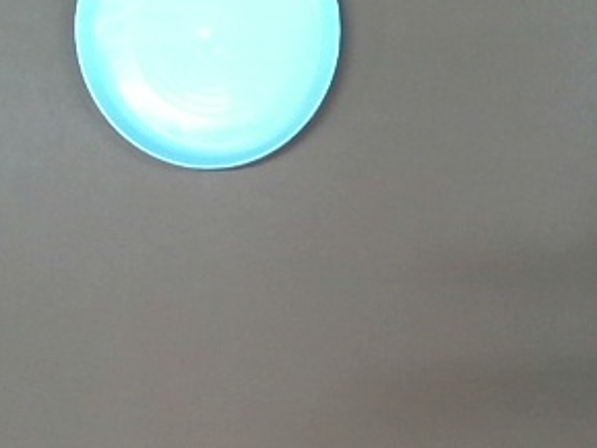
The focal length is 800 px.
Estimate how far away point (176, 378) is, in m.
0.622
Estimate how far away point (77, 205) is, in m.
0.598
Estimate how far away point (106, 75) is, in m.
0.566
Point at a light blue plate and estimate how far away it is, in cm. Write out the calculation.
Location: (209, 5)
Edges: (75, 29), (339, 29)
Span in the image = 339 - 75 = 264 px
Actual span ≈ 18.4 cm
Depth = focal length · actual span / span in the image = 800 · 18.4 / 264 = 55.8 cm
